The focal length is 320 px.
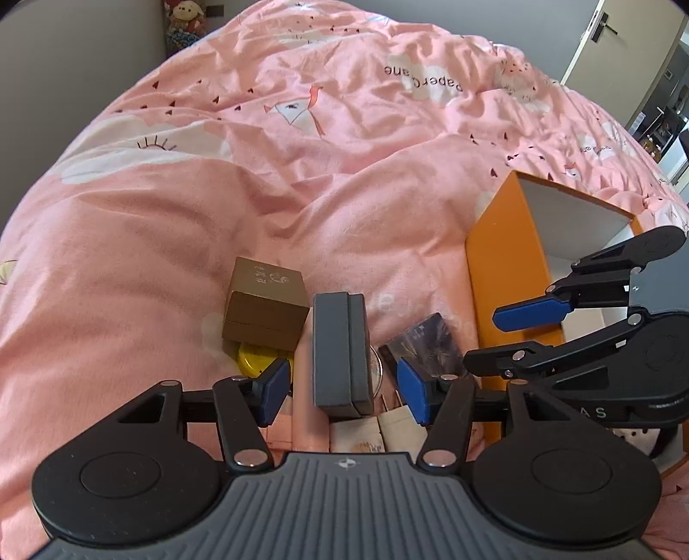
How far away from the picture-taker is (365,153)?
14.15 inches

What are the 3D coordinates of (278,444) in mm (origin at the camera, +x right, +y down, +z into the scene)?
(-51, 120, 221)

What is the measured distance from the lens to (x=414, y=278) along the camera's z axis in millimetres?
295

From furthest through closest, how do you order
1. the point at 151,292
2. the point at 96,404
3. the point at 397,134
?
the point at 397,134 > the point at 151,292 > the point at 96,404

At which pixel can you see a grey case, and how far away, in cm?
[340, 358], 19.0 cm

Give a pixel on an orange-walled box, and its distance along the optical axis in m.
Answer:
(495,267), 0.277 m

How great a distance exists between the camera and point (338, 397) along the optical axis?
7.04 inches

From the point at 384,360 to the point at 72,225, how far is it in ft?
0.87

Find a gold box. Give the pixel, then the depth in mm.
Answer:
[267, 302], 221 mm

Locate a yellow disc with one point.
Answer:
[259, 360]

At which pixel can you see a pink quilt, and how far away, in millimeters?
(302,181), 334 millimeters

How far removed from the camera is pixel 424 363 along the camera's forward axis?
25.3cm

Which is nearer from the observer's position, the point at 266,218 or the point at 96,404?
the point at 96,404

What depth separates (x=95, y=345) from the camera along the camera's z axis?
0.13m

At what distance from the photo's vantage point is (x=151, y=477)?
4.7 cm

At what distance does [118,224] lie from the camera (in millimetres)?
182

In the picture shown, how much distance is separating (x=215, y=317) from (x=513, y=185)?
0.28 m

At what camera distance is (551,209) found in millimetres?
293

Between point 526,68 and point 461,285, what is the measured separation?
85.9cm

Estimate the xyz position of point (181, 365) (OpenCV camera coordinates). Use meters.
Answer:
(-0.099, 0.048, 0.173)

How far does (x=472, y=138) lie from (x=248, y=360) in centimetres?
46.6

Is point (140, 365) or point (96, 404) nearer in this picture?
point (96, 404)
